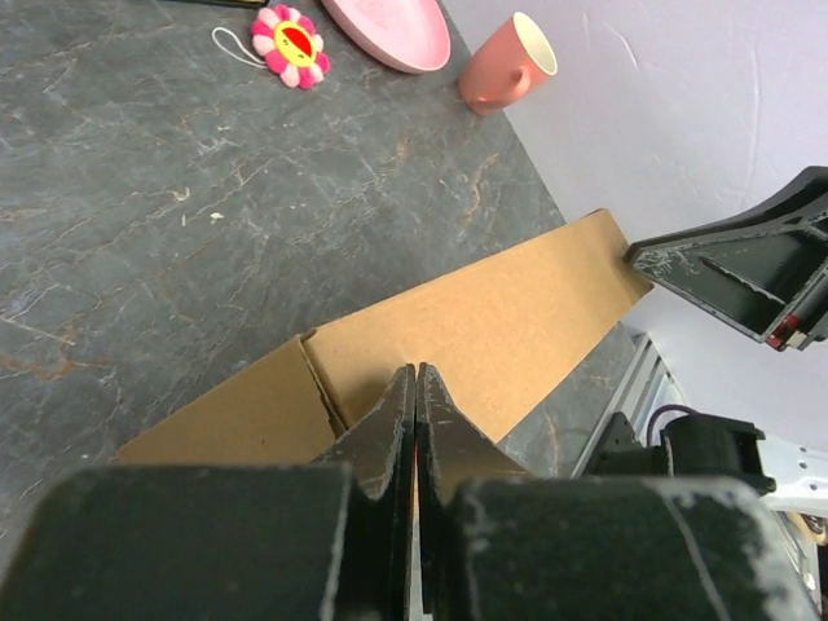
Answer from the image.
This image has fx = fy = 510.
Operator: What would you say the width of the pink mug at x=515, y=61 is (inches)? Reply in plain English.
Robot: Side to side, the width of the pink mug at x=515, y=61 is about 4.7 inches.
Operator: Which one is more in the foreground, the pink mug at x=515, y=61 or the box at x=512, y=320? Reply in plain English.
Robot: Of the pink mug at x=515, y=61 and the box at x=512, y=320, the lower depth value goes to the box.
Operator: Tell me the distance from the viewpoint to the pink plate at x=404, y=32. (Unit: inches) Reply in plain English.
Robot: In camera coordinates, the pink plate at x=404, y=32 has a depth of 22.9 inches.
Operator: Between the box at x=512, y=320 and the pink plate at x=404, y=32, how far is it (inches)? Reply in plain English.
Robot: The estimated distance from the box at x=512, y=320 to the pink plate at x=404, y=32 is 19.8 inches.
